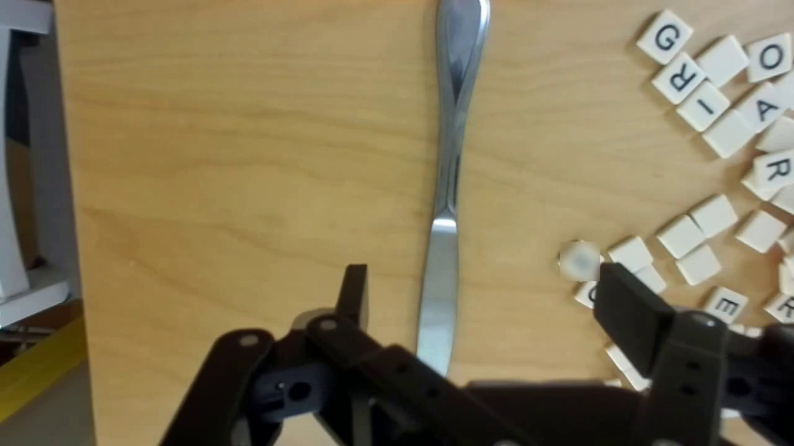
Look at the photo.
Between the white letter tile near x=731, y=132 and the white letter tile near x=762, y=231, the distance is 2 inches.
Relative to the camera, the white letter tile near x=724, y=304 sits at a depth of 10 inches.
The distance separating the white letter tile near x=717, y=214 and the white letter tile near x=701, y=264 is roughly 1 inch.
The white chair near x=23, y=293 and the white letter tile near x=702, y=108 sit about 28 inches from each other.
